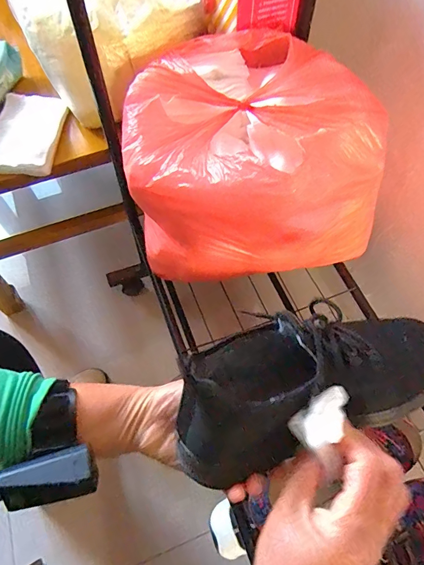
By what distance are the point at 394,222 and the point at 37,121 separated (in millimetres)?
599

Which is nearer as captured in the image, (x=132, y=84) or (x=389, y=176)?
(x=132, y=84)

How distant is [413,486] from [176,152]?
0.482 m

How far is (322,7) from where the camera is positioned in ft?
1.690

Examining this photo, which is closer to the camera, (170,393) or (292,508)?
(292,508)

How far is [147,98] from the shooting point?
18.46 inches

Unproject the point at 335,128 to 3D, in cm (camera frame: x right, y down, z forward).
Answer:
(13.7, -17.1, 43.2)

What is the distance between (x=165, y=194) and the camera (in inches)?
17.02

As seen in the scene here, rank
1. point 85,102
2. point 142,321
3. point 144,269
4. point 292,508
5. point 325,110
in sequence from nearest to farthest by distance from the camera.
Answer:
point 292,508
point 325,110
point 85,102
point 144,269
point 142,321

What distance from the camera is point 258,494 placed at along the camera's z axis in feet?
0.940

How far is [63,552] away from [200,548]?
0.240 m

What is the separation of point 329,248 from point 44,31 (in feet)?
1.593

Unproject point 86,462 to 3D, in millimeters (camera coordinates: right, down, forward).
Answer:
(-98, 140, 301)

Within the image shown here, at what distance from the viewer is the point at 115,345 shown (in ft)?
3.288

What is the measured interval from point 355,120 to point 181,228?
0.235 m

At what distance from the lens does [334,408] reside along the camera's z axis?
0.887 ft

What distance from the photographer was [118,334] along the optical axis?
995mm

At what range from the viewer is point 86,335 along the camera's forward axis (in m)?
0.980

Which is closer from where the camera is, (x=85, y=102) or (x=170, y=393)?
(x=170, y=393)

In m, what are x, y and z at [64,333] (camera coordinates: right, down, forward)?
(-0.367, 0.126, 0.964)

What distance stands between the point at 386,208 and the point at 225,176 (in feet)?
1.267

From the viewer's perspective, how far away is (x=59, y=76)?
574mm

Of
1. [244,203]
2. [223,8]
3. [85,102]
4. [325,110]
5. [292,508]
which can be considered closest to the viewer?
[292,508]
